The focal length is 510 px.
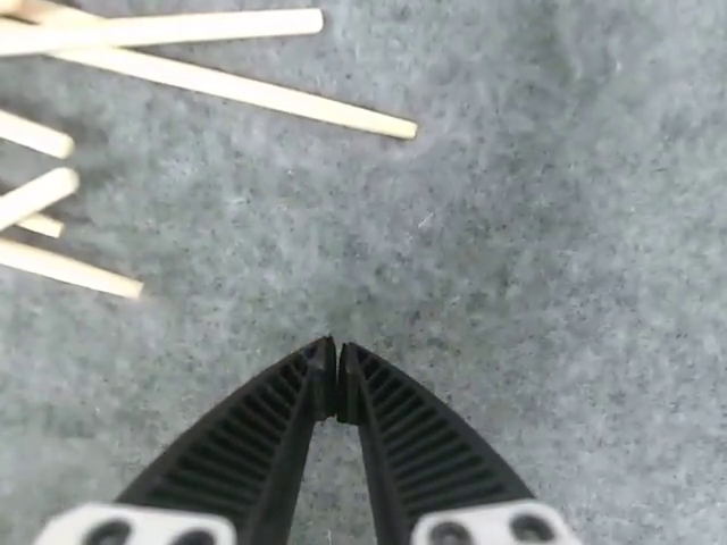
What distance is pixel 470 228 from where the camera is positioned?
139 mm

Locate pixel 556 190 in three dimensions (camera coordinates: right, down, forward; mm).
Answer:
(54, -21, 142)

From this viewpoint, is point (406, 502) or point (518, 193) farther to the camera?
point (518, 193)

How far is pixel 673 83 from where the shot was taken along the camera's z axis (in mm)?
146

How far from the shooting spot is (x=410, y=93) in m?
0.133

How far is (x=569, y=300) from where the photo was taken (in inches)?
5.73

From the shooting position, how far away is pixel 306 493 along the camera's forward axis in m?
0.134

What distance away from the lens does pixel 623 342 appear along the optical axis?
0.149m

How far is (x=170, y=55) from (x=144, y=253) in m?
0.048

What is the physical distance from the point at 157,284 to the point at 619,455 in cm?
13.8

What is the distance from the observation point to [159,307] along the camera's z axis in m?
0.127

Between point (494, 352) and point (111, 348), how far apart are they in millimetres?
99

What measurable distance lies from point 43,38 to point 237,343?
8.2 centimetres

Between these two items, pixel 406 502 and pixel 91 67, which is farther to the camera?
pixel 91 67

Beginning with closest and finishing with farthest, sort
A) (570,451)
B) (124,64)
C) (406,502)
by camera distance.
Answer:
1. (406,502)
2. (124,64)
3. (570,451)

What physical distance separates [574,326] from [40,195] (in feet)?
0.452

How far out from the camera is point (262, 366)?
0.432ft

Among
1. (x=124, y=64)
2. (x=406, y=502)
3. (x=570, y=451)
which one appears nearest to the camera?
(x=406, y=502)

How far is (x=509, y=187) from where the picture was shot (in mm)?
140

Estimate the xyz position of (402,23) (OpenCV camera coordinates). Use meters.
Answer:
(0.011, -0.062, 0.132)

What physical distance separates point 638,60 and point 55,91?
15.0 cm

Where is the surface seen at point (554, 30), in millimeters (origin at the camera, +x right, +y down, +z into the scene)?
(52, -63, 139)
